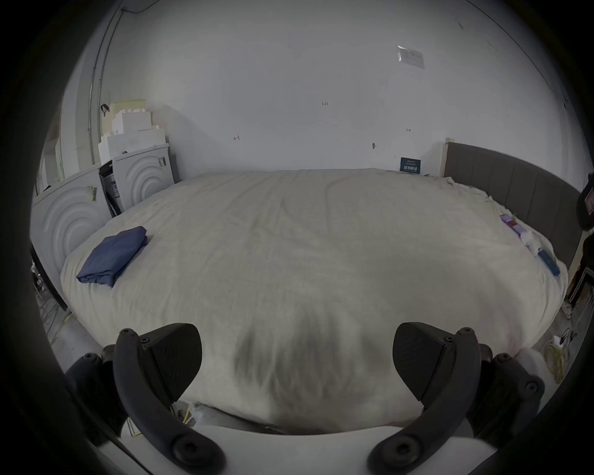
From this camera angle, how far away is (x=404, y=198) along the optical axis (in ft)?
1.776

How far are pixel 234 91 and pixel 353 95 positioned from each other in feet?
2.719

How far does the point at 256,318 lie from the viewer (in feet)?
0.658

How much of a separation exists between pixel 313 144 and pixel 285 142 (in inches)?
7.79

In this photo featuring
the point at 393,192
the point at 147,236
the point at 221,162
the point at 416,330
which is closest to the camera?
the point at 416,330

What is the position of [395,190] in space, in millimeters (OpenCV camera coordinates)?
(399, -193, 624)

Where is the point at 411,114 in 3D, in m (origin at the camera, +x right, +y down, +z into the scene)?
(0.812, -0.881, 0.865)

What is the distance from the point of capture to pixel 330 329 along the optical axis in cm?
18.5

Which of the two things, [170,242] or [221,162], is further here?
[221,162]

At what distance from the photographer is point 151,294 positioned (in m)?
0.220

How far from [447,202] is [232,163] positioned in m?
1.368

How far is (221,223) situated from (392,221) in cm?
43.4

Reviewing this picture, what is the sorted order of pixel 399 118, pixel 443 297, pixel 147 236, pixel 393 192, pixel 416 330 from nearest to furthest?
pixel 416 330 → pixel 443 297 → pixel 147 236 → pixel 393 192 → pixel 399 118

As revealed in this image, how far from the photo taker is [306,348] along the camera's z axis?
0.167 metres

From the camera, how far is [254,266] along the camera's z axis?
0.286m

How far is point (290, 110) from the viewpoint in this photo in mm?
984

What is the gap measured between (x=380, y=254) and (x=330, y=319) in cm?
16.4

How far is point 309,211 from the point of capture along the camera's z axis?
17.97 inches

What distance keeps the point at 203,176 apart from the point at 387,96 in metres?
1.432

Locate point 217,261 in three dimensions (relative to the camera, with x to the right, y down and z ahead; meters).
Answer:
(-0.145, 0.043, 0.298)

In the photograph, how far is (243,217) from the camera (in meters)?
0.445

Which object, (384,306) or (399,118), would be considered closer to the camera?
(384,306)

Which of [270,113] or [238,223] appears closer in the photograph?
[238,223]
